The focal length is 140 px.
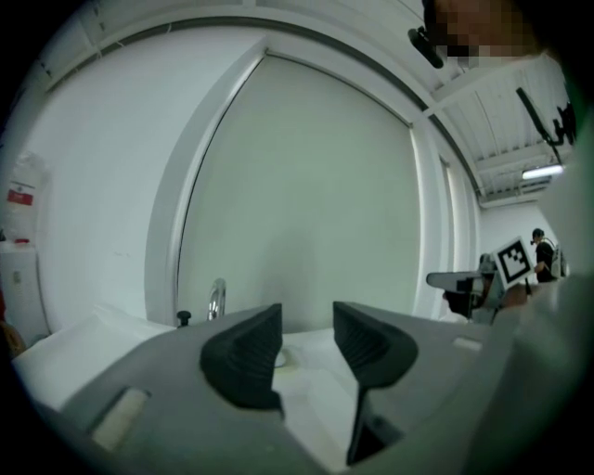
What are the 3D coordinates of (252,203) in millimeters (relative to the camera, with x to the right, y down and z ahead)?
(-190, -133, 546)

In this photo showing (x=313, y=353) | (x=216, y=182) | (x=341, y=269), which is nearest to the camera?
(x=313, y=353)

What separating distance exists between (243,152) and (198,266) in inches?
20.20

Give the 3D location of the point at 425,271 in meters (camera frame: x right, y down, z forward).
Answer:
(1.090, 0.305, 0.955)

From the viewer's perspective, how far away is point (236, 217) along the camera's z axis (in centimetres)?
52.0

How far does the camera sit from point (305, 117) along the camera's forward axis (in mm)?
665

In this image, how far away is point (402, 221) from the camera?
0.878 meters

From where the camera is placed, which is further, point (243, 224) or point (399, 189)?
point (399, 189)

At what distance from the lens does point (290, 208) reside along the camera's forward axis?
598 mm

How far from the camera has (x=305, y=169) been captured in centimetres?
63.7

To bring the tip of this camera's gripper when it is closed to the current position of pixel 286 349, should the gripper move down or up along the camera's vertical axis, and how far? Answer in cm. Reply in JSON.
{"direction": "down", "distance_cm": 32.0}

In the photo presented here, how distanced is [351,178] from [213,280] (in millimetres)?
833

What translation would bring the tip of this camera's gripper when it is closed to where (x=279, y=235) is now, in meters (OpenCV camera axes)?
(-0.090, -0.058, 0.464)

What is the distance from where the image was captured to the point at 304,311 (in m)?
0.585

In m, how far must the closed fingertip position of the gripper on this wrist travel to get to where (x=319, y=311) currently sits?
0.589

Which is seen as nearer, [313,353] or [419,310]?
[313,353]

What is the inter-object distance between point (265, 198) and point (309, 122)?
21.11 inches

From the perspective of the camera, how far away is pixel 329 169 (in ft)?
2.248

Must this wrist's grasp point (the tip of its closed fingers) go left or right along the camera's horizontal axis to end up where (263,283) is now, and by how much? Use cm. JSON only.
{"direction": "left", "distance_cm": 15.5}

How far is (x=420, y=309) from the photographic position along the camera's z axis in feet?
2.973

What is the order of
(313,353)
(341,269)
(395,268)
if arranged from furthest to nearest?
(395,268) → (341,269) → (313,353)

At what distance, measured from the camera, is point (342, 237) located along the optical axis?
676mm

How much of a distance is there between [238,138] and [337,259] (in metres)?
0.735

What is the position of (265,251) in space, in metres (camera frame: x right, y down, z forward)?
(-0.136, 0.063, 0.550)

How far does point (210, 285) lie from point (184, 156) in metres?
0.493

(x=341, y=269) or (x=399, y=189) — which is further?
(x=399, y=189)

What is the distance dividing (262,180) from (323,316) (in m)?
0.686
